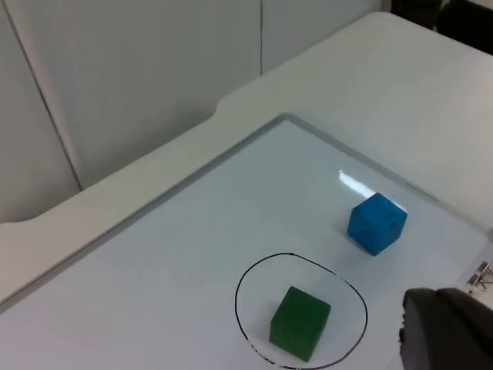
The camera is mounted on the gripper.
For the green cube located at [298, 321] to end up at the blue cube located at [377, 220], does it shift right or left? Right
Compared with 10 cm, is the green cube located at [298, 321] wider? No
With the green cube located at [298, 321] as the fixed target, is the blue cube located at [377, 220] moved down or up in the image? Down
